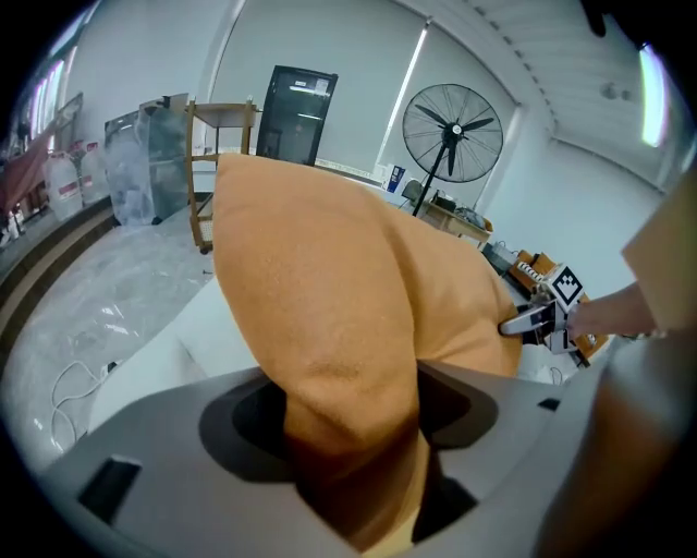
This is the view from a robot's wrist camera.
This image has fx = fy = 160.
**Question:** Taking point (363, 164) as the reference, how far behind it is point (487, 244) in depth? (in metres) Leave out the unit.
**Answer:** 0.69

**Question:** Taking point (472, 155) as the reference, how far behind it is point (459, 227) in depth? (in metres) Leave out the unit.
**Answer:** 0.53

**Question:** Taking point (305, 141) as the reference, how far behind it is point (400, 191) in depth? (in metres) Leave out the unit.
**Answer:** 0.83

